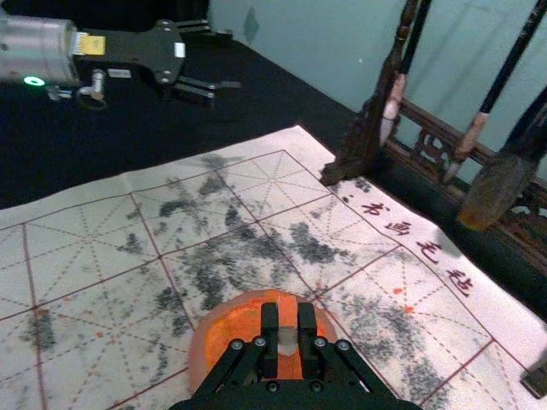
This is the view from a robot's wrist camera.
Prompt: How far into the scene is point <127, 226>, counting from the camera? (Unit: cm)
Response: 32.1 cm or so.

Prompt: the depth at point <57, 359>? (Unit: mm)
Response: Looks like 227 mm.

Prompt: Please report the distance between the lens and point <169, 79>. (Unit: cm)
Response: Close to 29.9 cm.

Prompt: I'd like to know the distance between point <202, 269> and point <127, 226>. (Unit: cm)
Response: Around 9.2 cm, point to point.

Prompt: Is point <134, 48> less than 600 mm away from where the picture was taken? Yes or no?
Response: yes

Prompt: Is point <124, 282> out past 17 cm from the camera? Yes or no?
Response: yes

